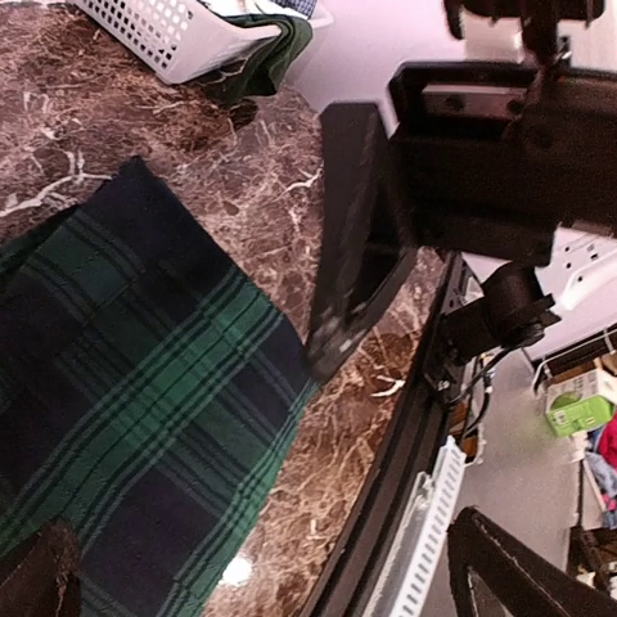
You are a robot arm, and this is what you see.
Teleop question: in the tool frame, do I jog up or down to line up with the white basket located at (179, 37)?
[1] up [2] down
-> [1]
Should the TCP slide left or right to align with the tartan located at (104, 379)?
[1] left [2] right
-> [1]
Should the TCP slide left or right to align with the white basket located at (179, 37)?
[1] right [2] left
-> [2]
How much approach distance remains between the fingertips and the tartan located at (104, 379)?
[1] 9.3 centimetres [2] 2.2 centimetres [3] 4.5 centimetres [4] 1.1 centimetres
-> [1]
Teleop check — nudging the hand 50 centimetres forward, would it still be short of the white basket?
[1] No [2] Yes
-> [1]
